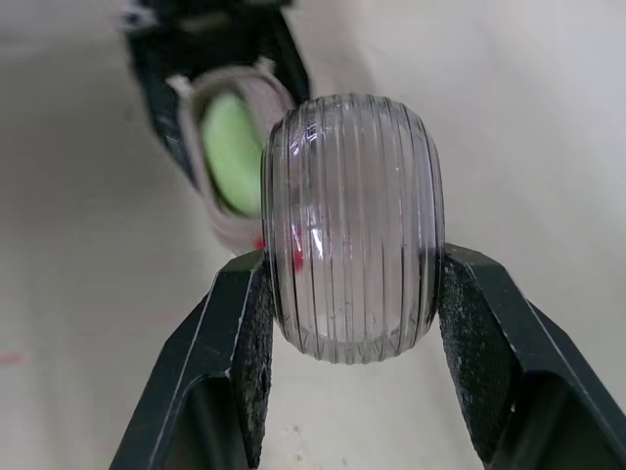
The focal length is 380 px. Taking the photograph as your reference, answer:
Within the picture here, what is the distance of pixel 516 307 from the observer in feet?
0.214

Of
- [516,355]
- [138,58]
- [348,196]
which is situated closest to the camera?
[516,355]

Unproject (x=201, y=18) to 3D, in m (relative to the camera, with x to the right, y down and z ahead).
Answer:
(-0.046, -0.088, 0.153)

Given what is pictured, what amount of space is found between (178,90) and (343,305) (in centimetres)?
12.4

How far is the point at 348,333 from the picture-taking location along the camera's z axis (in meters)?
0.090

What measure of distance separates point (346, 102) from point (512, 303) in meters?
0.058

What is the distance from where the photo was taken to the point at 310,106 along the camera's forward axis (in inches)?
3.72

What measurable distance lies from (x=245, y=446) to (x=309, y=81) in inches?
6.02

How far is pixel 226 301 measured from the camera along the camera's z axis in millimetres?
70

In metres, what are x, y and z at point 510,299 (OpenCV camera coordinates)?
(0.035, 0.011, 0.067)

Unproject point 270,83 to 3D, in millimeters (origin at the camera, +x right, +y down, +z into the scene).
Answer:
(-17, -58, 146)

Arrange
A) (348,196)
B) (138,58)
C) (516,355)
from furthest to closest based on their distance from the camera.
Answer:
(138,58) → (348,196) → (516,355)

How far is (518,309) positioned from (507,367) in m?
0.010

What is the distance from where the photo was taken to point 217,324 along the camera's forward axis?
2.60 inches

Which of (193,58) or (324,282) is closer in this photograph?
(324,282)

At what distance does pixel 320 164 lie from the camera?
87mm

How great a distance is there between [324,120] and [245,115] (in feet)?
0.185

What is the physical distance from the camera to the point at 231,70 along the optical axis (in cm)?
14.3

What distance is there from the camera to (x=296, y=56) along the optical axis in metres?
0.173

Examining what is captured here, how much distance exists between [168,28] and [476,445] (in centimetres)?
17.3

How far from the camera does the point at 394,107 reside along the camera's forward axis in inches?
3.71

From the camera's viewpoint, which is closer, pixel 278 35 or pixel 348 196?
pixel 348 196

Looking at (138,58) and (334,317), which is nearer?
(334,317)
